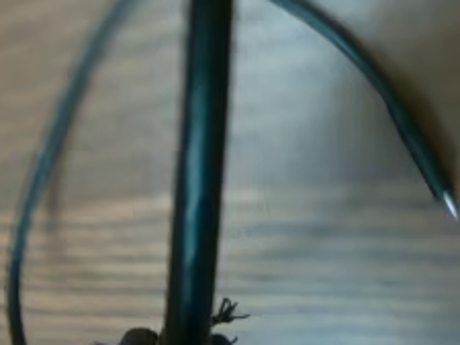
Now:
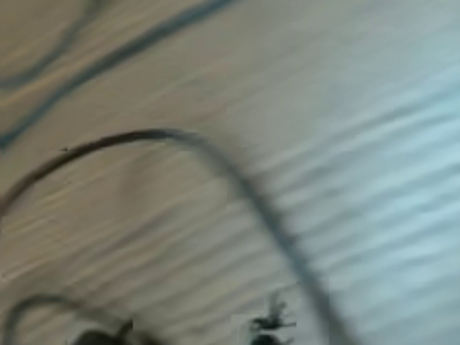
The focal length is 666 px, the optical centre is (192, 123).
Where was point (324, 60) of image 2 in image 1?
out of view
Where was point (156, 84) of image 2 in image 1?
out of view
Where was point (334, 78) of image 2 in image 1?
out of view
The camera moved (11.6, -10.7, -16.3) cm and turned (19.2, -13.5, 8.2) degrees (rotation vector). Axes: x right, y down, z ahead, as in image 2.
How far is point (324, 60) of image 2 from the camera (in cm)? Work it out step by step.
Same point in image 1: out of view, so can't triangulate
Depth ≈ 29.3 cm
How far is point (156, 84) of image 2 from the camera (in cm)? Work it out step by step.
Same point in image 1: out of view, so can't triangulate
Depth ≈ 33.7 cm
